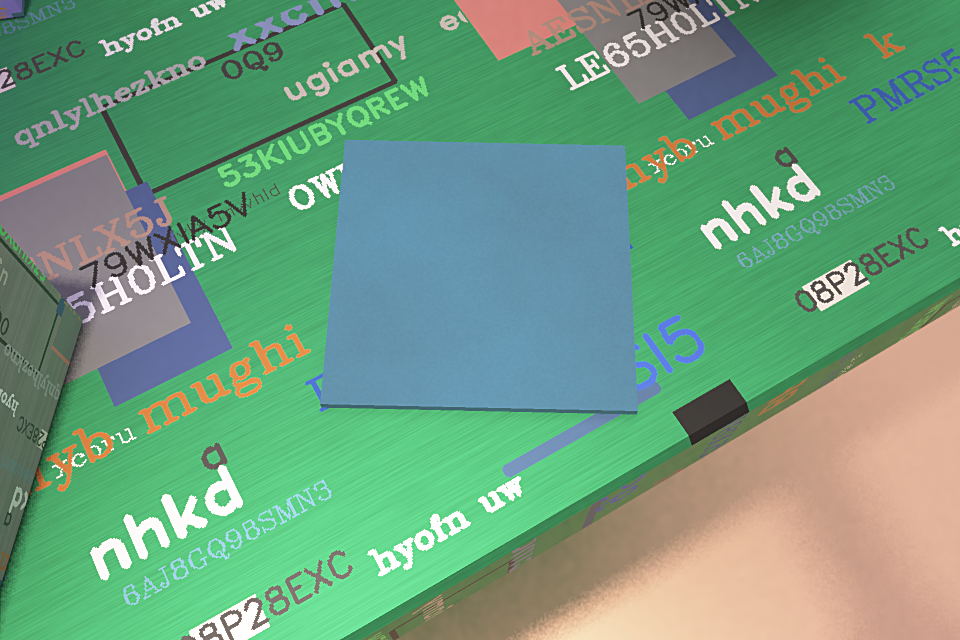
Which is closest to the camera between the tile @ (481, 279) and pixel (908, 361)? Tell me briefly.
The closer one is the tile @ (481, 279).
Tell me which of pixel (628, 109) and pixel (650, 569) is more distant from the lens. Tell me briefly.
Pixel (650, 569) is deeper.
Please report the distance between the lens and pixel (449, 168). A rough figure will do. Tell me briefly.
0.25 m, roughly.
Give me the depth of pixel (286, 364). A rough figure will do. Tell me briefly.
Pixel (286, 364) sits about 0.23 m away.
